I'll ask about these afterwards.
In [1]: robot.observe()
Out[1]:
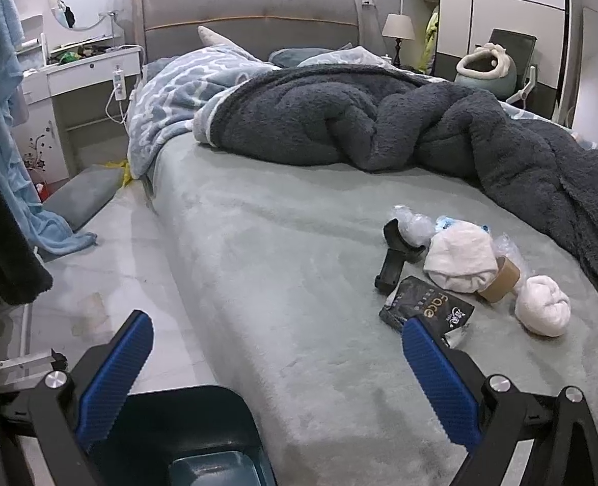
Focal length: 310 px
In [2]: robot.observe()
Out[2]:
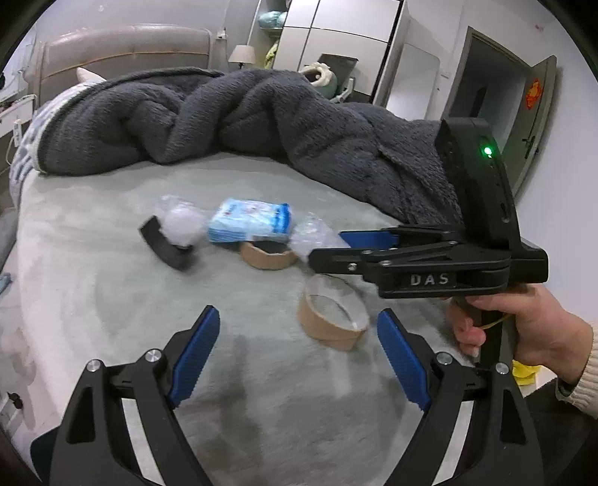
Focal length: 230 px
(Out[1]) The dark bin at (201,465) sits 0.46 meters from the camera.
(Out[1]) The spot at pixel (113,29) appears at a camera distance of 1.17 meters.
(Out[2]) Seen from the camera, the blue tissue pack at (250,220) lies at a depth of 0.19 meters.
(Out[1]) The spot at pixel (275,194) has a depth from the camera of 0.44 meters.
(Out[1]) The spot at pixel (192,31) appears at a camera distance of 1.29 meters.
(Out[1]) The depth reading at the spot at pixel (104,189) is 1.22 meters.
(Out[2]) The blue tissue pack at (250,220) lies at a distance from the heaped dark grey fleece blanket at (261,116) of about 0.23 meters.
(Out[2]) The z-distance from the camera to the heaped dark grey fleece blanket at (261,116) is 0.32 meters.
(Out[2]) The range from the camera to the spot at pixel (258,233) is 0.18 meters.
